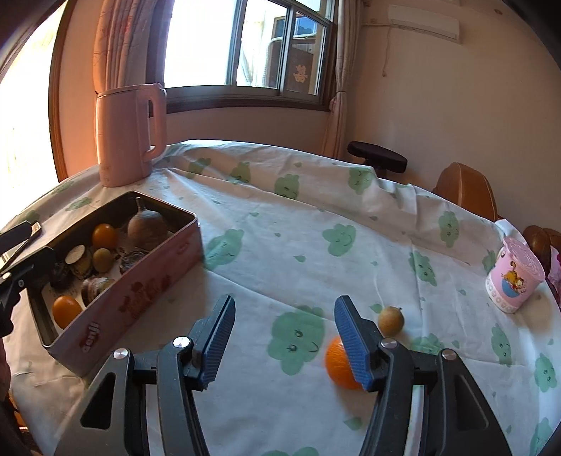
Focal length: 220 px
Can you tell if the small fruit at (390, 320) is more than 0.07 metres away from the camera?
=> yes
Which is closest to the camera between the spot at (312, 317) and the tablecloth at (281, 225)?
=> the spot at (312, 317)
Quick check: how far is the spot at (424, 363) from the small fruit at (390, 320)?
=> 0.112 metres
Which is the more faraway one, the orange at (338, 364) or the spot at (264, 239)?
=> the spot at (264, 239)
